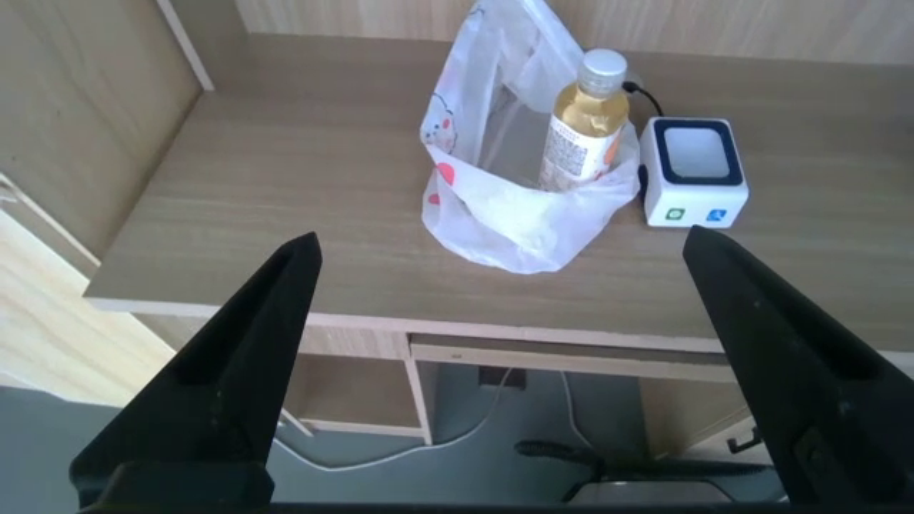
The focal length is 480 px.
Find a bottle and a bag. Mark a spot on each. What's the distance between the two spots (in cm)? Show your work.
Bottle: pixel (591, 104), depth ~ 40.8 cm
Bag: pixel (516, 227), depth ~ 43.1 cm
Offset across the image ~ 12.1 cm
Depth offset = 43.1 - 40.8 = 2.3 cm
Straight-line distance = sqrt(offset across the image**2 + depth offset**2) = sqrt(12.1**2 + 2.3**2) = 12.3 cm
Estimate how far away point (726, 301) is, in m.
0.109
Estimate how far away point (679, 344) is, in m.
0.448
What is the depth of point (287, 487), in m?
1.012
